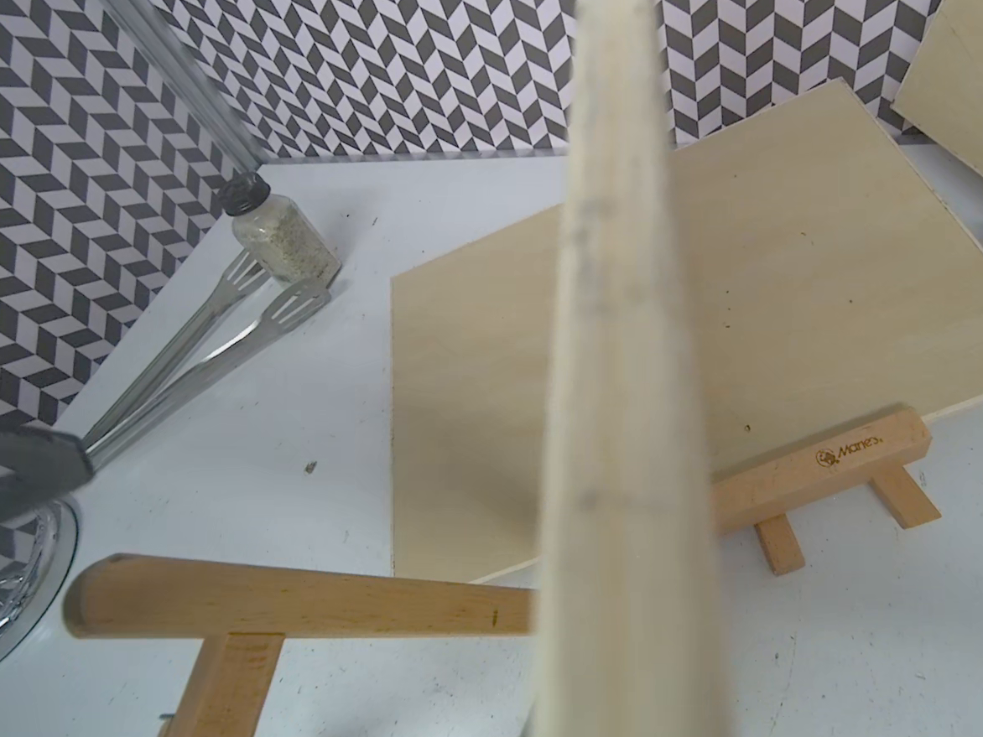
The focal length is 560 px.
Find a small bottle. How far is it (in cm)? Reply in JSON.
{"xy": [271, 226], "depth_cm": 54.1}
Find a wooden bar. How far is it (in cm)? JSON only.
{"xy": [132, 597], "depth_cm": 15.0}
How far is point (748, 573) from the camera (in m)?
0.34
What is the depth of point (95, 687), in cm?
39.3
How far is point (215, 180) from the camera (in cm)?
80.0
